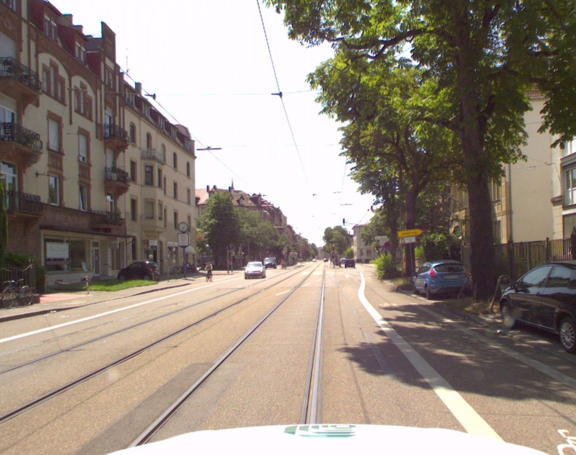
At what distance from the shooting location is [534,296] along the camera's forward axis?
8035mm

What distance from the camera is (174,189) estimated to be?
172 feet

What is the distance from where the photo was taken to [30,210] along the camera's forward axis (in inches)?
1064

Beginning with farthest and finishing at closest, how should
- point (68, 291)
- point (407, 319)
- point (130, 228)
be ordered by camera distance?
point (130, 228)
point (68, 291)
point (407, 319)

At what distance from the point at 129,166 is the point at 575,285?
39014 millimetres

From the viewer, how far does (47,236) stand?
29.6m

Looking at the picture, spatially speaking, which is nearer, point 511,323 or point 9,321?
point 511,323

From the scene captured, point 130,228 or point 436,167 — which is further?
point 130,228

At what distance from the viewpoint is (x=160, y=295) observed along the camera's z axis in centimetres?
2069

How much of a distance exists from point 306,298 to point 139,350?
386 inches

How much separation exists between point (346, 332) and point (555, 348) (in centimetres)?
379

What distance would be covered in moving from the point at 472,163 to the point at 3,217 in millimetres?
16288

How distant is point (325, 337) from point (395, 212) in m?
24.8

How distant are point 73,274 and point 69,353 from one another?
25.9 m

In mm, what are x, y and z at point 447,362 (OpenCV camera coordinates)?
(2298, 1915, 6111)

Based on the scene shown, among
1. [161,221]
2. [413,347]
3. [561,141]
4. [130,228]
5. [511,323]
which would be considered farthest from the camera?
[161,221]

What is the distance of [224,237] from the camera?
252 ft

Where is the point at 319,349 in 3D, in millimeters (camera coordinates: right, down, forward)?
(533, 2004, 7207)

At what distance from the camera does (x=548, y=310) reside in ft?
24.8

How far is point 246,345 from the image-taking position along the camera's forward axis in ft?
25.2

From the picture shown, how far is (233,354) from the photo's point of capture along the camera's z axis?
7.00 metres

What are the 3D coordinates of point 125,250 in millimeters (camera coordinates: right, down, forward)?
(-13897, 2084, 38913)

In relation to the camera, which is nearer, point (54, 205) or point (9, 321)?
point (9, 321)
